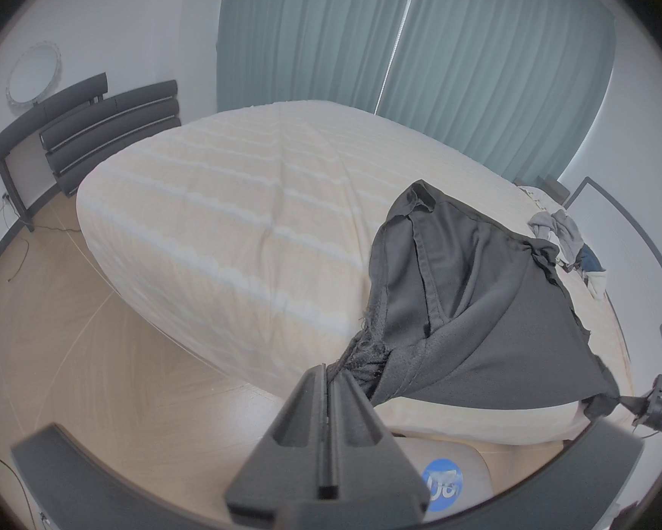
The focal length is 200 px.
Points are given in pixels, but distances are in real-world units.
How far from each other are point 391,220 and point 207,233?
0.723ft

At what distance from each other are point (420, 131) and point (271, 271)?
171.6 centimetres

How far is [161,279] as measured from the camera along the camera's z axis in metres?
0.17

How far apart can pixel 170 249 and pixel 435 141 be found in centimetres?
132.8

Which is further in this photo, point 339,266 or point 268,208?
point 268,208

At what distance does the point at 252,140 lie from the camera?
35.7 cm

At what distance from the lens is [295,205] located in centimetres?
24.6

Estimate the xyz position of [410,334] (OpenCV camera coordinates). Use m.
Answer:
(0.068, 0.058, 0.155)

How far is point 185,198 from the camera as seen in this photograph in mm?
209

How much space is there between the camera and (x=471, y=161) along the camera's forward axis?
944 mm

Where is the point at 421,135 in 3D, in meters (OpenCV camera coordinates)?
(0.544, -0.774, 0.986)

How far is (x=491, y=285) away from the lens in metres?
0.22

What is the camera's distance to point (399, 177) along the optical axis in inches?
15.30

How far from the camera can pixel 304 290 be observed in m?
0.17

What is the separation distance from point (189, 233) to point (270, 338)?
140 millimetres

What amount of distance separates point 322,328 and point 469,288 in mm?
174

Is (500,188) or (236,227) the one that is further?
(500,188)

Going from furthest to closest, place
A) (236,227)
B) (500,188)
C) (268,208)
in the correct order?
(500,188)
(268,208)
(236,227)

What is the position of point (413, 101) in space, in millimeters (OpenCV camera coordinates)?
(627, -1228, 1153)

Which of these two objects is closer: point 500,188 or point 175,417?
point 175,417

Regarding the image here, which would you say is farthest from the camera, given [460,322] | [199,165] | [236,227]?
[199,165]

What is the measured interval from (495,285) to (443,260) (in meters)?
0.09

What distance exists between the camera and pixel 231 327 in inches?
6.74
